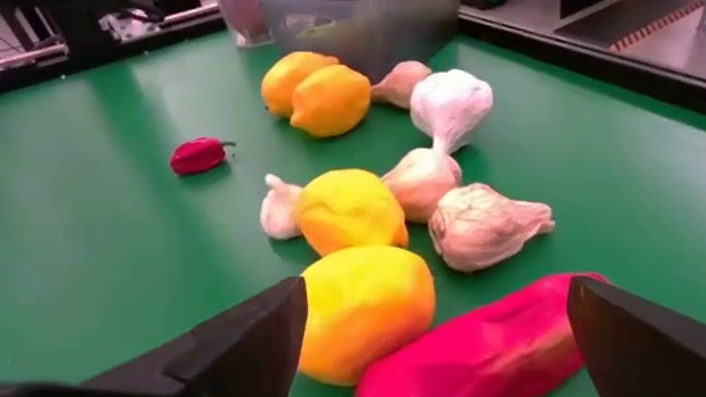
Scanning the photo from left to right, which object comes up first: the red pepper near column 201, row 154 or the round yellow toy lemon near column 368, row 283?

the red pepper

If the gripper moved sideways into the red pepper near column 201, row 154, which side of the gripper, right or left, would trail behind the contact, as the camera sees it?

right

